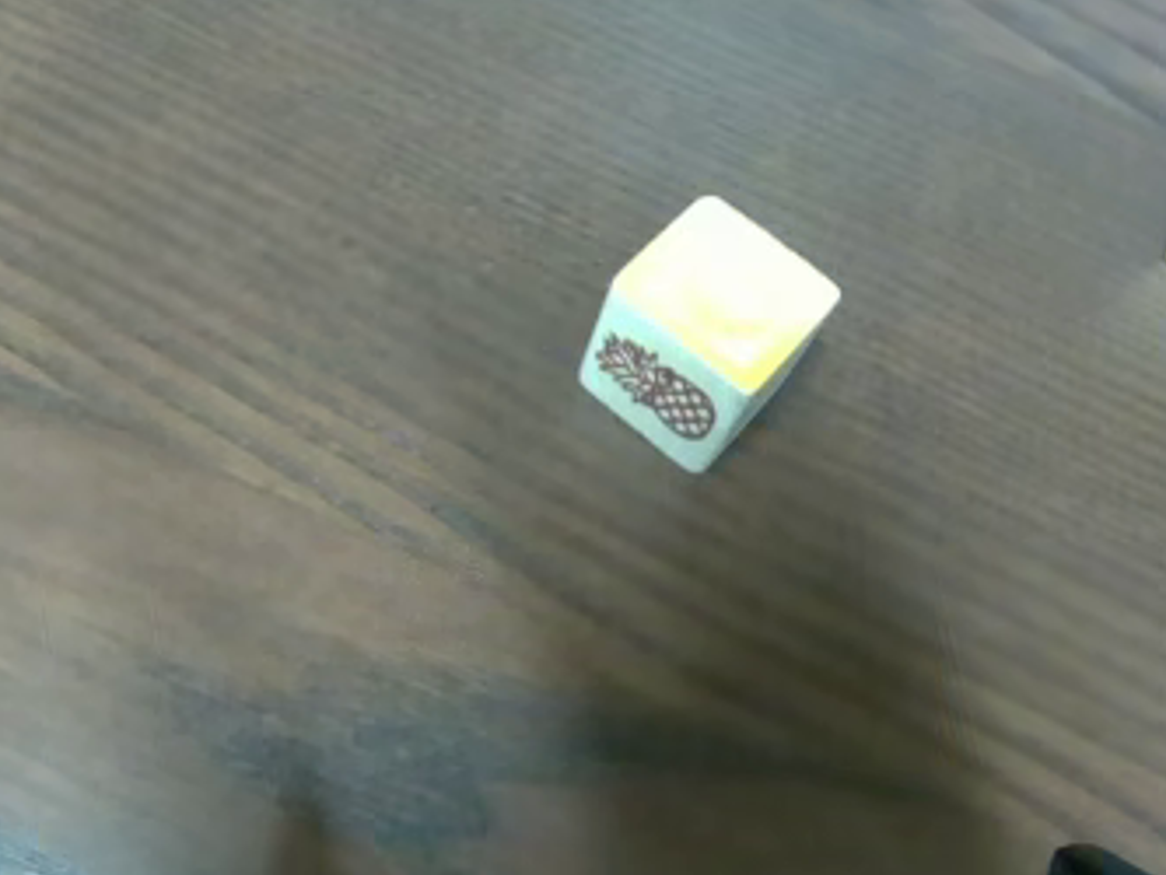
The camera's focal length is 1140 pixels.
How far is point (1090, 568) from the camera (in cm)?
20.9
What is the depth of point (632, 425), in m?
0.208
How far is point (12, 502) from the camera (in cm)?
18.6
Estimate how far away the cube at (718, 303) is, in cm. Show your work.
Actual size: about 4.0 cm
Edges: (627, 419), (773, 235)
Size in pixels = sqrt((773 - 627)^2 + (419 - 235)^2) = 235 px
Distance from the camera = focal length * actual size / size in pixels = 1140 * 4.0 / 235 = 19.4 cm
